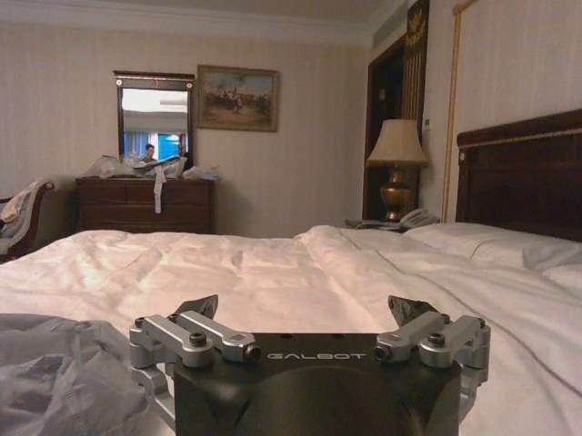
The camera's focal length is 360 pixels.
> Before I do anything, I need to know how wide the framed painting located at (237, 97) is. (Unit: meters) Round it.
0.80m or so.
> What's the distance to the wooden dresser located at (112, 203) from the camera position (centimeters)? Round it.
Looks like 312cm.
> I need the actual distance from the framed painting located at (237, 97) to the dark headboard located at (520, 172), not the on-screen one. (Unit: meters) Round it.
About 2.75m.
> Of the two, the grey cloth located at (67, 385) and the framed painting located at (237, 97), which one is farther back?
The framed painting, it's more distant.
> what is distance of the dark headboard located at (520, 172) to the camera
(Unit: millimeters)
1679mm from the camera.
